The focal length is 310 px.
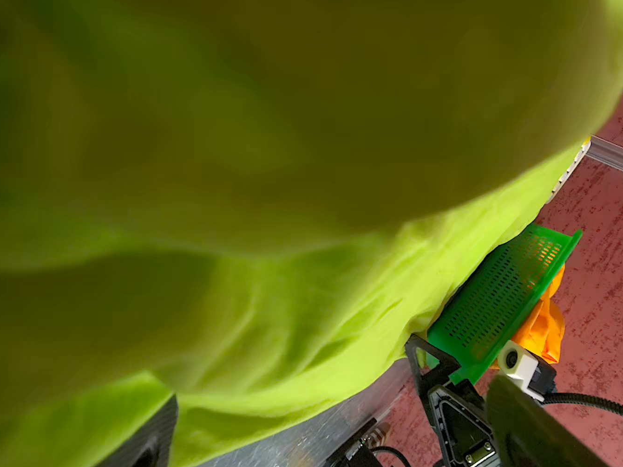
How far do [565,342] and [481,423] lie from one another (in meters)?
0.565

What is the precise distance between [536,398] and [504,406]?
34.1cm

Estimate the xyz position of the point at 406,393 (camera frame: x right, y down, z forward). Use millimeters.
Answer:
(257, 400, 847)

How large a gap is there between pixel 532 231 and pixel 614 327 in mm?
316

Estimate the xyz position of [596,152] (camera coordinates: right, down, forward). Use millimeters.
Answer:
(667, -177, 679)

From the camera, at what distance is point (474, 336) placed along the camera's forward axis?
50.2 cm

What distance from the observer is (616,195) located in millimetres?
665

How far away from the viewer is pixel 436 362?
1.367 ft

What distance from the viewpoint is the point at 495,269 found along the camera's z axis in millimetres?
549

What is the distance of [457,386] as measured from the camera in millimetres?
399

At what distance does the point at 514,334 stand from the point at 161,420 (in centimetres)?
52.8

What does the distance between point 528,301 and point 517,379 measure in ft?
0.650

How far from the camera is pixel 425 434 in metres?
0.806

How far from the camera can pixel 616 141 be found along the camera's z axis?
64.0 cm

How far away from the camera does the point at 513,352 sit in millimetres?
351

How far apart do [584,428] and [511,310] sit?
1.302 ft

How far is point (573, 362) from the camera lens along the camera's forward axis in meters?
0.670

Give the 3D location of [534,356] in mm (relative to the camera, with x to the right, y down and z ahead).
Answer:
(250, 128, 342)
